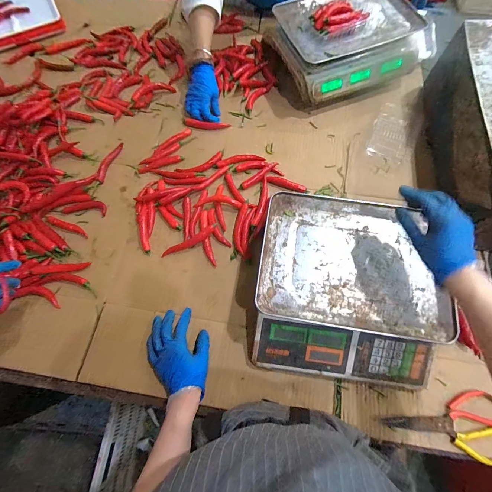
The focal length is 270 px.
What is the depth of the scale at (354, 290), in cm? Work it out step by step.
Endpoints: (254, 307), (456, 307)
True span: about 38.1 cm
Apparent span = 456 - 254 = 202 px
Distance from the camera = focal length * true span / apparent span = 270 * 38.1 / 202 = 50.9 cm
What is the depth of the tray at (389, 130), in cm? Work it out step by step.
Endpoints: (388, 102), (389, 163)
True span: about 15.3 cm
Apparent span = sqrt((389 - 388)^2 + (163 - 102)^2) = 61 px
Distance from the camera = focal length * true span / apparent span = 270 * 15.3 / 61 = 67.7 cm
